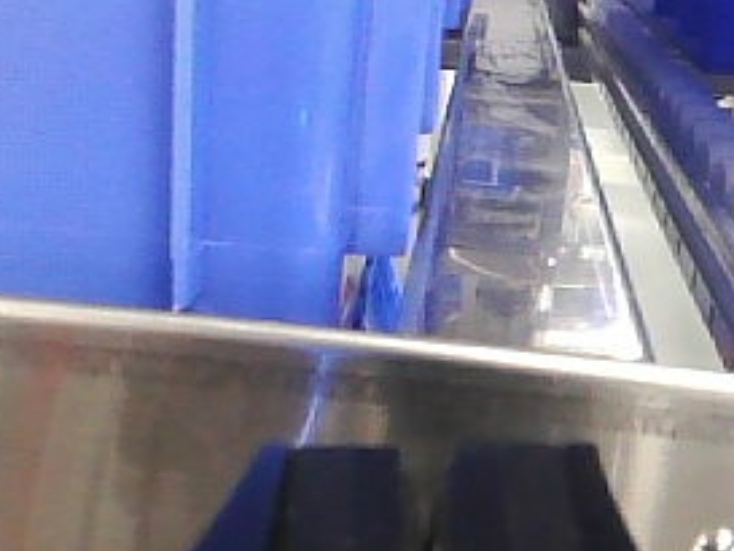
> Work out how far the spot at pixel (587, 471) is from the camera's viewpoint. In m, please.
around 0.101 m
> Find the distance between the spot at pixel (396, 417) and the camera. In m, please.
around 0.224 m
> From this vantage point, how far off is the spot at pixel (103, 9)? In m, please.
around 0.207 m
